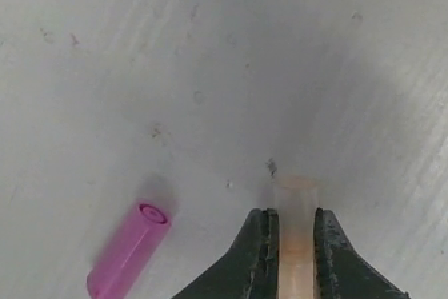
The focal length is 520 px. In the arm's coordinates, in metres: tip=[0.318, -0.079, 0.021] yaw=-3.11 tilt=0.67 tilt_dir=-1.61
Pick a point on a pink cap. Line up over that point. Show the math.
Pink cap: at (146, 224)
Spot straight below the gripper: (299, 222)
Error right in the image ≈ -0.044 m
Error up in the image ≈ -0.001 m
Image right, in the arm's axes = (cos(yaw), sin(yaw)) = (cos(-3.11), sin(-3.11)) = (-1.000, -0.032)
Image up, in the arm's axes = (-sin(yaw), cos(yaw)) = (0.032, -1.000)
Move = error right * image right + error up * image up = -0.044 * (-1.000, -0.032) + (-0.001) * (0.032, -1.000) = (0.044, 0.002) m
Target = tip + move = (0.318, -0.079) + (0.044, 0.002) = (0.362, -0.077) m
Length of the move = sqrt(0.044^2 + 0.002^2) = 0.044 m
Lined up before moving (within 0.02 m)? 0.044 >= 0.02, so no
